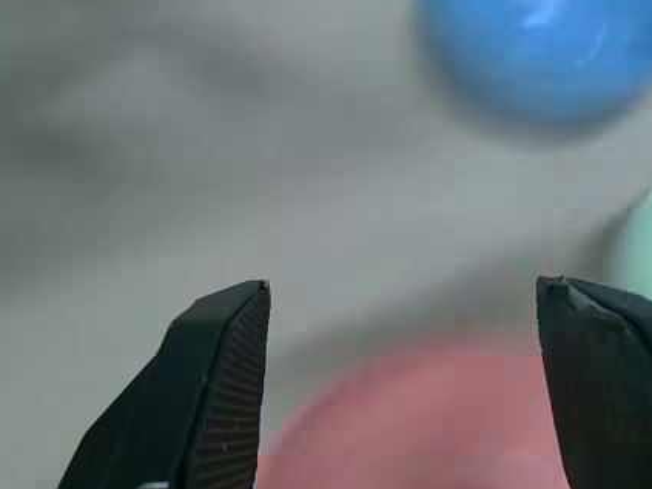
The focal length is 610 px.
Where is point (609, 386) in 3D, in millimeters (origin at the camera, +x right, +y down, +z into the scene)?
(34, 17, 72)

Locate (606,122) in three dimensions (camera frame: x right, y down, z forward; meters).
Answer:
(0.144, -0.063, 0.305)

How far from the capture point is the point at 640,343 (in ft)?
0.227

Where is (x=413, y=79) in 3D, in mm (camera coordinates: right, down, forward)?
(46, -86, 312)

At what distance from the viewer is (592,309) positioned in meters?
0.080

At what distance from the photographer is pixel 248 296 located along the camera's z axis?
0.091m

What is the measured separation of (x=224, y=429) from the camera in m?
0.070

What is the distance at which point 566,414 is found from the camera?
3.51 inches

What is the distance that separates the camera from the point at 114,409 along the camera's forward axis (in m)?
0.067

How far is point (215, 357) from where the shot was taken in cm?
7.1

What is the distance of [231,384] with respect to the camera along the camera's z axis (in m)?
0.074

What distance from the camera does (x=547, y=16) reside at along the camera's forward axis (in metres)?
0.333
